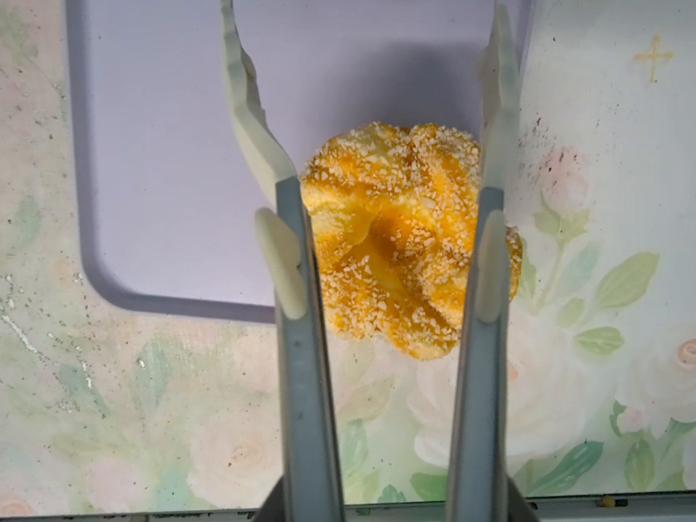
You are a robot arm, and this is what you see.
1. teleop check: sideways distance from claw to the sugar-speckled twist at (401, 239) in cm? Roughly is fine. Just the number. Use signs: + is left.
-1
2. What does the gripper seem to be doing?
It seems to be picking up or putting down a piece of bread at the edge of a tray.
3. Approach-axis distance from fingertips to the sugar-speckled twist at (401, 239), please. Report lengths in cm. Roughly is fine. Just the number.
15
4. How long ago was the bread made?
Can't tell from the photo.
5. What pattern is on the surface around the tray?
It has a soft floral pattern with pale flowers and green leaves.
